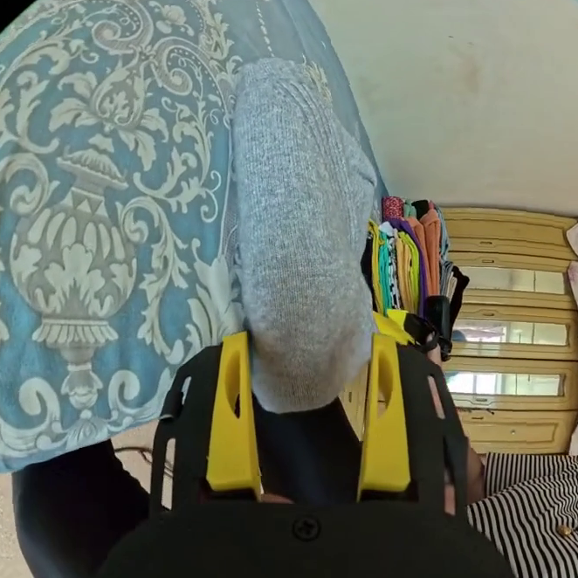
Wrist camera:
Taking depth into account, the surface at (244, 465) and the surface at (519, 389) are 151 cm apart.
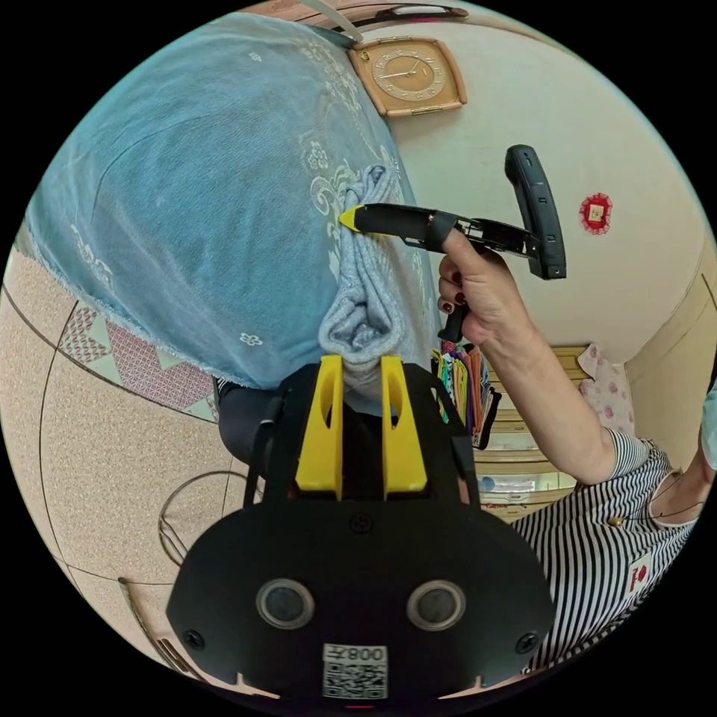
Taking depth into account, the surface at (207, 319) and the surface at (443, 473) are 16 cm apart.
